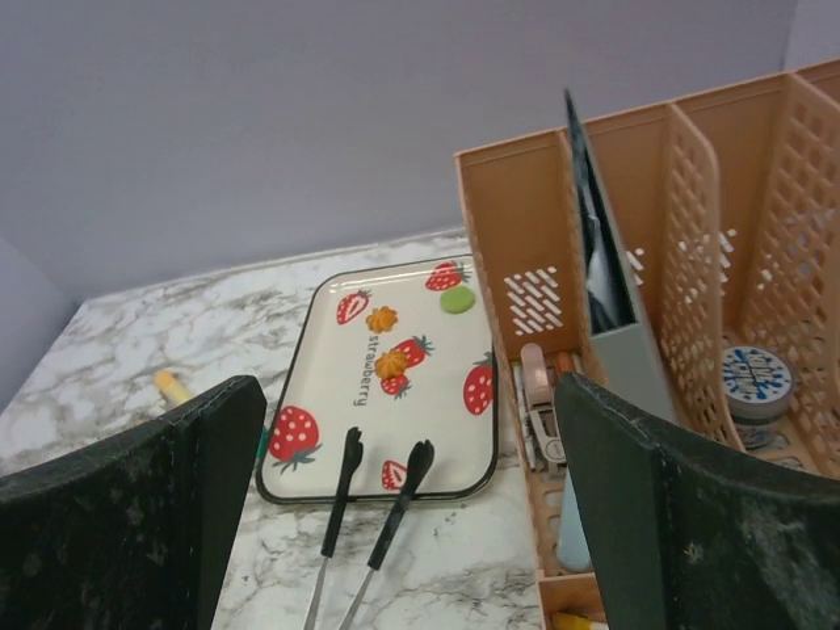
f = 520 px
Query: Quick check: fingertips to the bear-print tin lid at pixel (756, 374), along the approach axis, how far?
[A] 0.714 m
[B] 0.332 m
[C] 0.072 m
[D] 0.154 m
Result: D
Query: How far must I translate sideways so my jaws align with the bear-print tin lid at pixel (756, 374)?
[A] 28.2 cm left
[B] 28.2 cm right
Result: B
